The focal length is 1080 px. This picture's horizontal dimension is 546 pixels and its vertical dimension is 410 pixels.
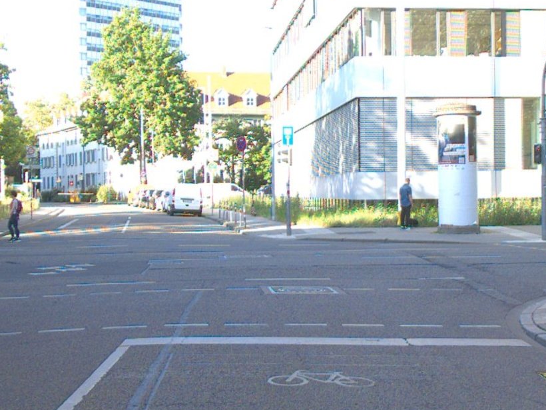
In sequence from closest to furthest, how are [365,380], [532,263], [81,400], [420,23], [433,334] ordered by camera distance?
1. [81,400]
2. [365,380]
3. [433,334]
4. [532,263]
5. [420,23]

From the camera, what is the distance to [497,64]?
47.3 m

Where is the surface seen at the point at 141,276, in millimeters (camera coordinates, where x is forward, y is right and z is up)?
(19790, -2387, -1235)

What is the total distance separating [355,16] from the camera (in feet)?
159

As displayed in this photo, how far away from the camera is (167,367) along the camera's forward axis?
963cm

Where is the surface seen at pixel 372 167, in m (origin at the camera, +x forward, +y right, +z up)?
(46.97, 4.36, 1.60)

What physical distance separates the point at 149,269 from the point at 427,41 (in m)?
33.4

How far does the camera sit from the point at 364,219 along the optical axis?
4098 cm

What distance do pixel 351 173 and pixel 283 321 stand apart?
36070mm

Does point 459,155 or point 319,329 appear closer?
point 319,329

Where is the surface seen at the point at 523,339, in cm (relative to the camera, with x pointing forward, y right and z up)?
(1153, 271, -138)

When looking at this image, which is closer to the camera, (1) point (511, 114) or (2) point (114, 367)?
(2) point (114, 367)

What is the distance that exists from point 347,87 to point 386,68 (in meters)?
2.93

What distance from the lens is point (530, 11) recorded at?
47499mm

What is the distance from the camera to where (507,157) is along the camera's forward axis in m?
47.5

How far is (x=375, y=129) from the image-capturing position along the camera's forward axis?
154 feet

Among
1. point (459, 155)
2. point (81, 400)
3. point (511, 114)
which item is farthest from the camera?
point (511, 114)

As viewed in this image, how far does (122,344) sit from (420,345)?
121 inches

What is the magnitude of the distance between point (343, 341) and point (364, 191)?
35764 mm

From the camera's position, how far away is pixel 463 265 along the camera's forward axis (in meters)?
21.2

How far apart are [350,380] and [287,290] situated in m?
7.53

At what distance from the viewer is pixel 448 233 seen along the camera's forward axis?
35.4 m
